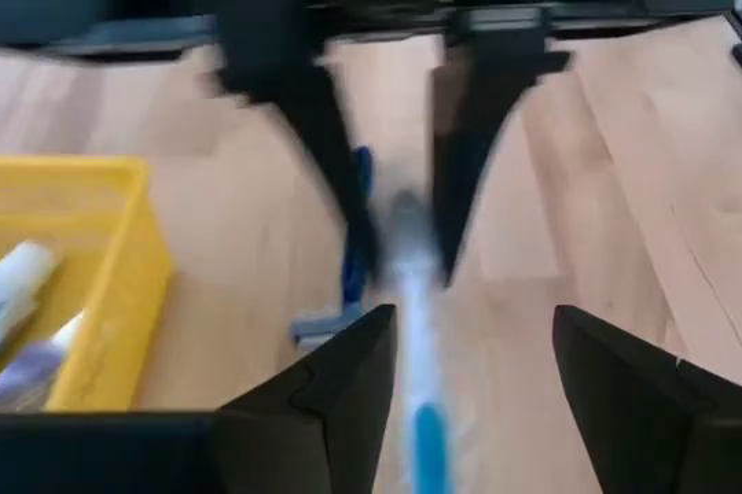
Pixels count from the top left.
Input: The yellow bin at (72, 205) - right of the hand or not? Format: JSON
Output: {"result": false}
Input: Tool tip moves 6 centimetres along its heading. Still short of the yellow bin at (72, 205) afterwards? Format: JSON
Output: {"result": true}
